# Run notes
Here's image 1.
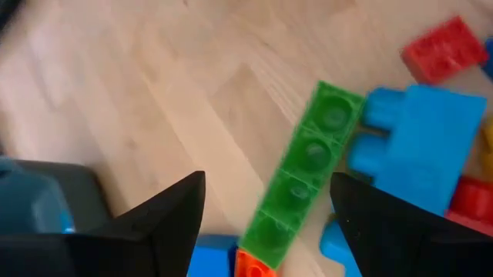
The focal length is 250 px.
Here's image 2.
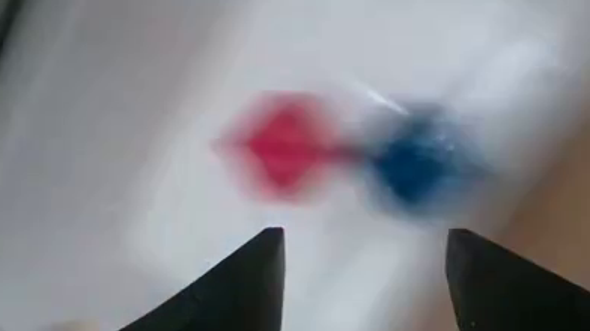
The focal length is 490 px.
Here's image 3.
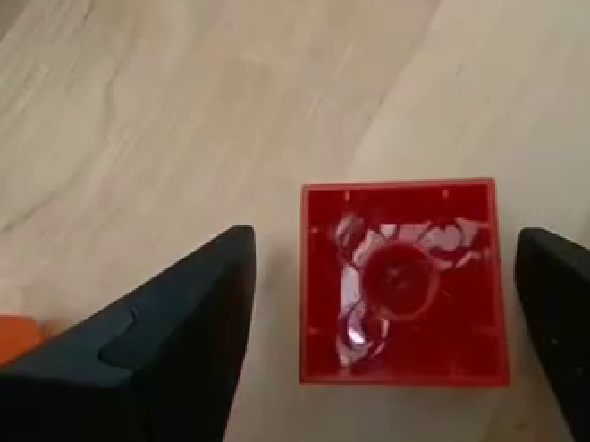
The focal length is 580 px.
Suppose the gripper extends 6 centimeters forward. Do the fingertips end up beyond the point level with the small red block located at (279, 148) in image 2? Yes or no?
No
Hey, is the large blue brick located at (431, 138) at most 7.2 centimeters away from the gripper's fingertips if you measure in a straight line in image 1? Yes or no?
No
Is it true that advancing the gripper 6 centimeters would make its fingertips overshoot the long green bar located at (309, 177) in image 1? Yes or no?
Yes
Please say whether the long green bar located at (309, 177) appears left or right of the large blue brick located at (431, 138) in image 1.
Left
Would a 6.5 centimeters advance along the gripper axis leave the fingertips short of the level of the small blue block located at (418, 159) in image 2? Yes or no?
Yes
